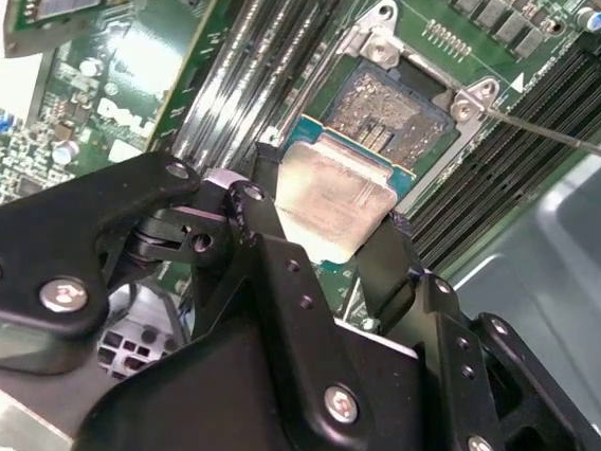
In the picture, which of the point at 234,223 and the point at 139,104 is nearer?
the point at 234,223

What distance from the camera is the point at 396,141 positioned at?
18.9 cm

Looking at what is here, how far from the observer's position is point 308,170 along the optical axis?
138 mm

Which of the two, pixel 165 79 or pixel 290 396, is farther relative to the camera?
pixel 165 79

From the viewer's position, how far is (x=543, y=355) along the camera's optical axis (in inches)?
6.87

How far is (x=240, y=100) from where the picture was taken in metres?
0.182

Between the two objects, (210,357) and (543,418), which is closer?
(210,357)

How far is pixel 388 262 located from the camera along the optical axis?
0.448 ft

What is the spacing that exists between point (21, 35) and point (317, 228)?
10.5cm

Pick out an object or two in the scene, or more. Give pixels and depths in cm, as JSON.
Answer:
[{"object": "cpu", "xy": [332, 195], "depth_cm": 14.3}, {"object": "thin metal rod", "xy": [570, 140], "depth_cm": 14.0}]

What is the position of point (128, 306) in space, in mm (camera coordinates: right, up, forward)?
(-112, -53, 273)

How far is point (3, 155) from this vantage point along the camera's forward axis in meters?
0.201

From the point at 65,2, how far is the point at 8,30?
2.1 centimetres

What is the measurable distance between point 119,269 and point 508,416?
94mm

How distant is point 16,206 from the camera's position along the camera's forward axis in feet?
0.225

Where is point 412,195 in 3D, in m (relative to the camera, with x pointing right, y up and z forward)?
(0.056, 0.015, 0.210)

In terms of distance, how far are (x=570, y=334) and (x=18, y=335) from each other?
188 millimetres

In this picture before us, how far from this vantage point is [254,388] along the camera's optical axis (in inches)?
2.57
